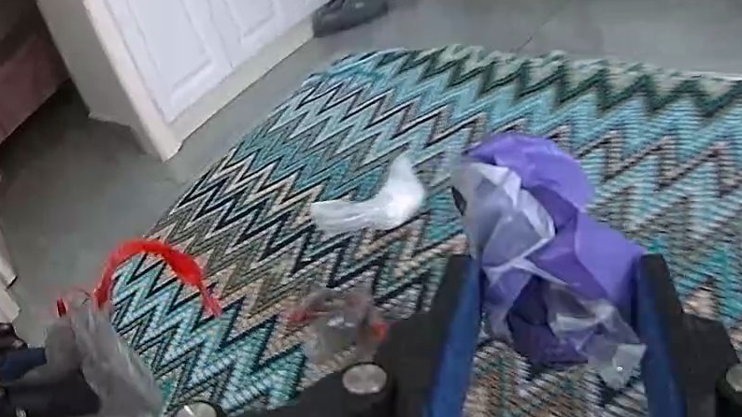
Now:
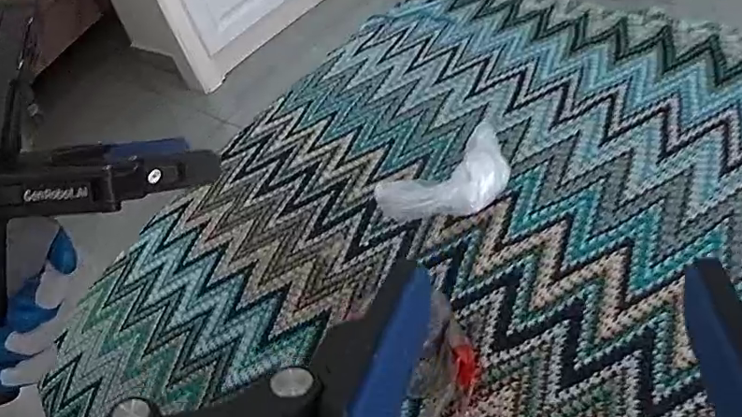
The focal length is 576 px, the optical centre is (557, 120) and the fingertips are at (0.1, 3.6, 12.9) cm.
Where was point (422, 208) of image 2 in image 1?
[351, 225]
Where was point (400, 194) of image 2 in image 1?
[333, 216]
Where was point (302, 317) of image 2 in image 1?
[253, 322]
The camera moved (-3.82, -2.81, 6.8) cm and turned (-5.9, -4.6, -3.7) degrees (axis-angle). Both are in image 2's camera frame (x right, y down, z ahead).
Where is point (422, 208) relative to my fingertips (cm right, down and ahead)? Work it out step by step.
Same point in image 1: (351, 225)
Lens distortion: small
With the camera's turn undone = (351, 225) rotated by (5.9, 4.6, 3.7) degrees = (400, 151)
Shift in y = 151 - 208 = -57 px
Pixels from centre = 151 - 120 = 31 px
Depth = (focal length * move down - pixels from centre * move ahead) / shift = (576 * (-2.81) - 31 * 6.8) / (-57) = (-1618.56 - 210.8) / (-57) = -1829.36 / (-57) = 32.1 cm
Right of the camera ~ -7.7 cm
Down from the camera ~ 5.1 cm
From the fingertips = (right, down, depth) - fingertips = (-7.7, 5.1, 32.1) - (0.1, 3.6, 12.9) = (-7.8, 1.5, 19.2) cm
Is that point where the fingertips would close? no
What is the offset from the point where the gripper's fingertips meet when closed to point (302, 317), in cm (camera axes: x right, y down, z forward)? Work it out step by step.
Same point in image 1: (253, 322)
Lens distortion: too large to triangulate
Depth by eye ~ 31.8 cm
Right of the camera ~ -15.9 cm
Down from the camera ~ 12.2 cm
From the fingertips = (right, down, depth) - fingertips = (-15.9, 12.2, 31.8) - (0.1, 3.6, 12.9) = (-16.0, 8.6, 18.9) cm
Is that point where the fingertips would close? no
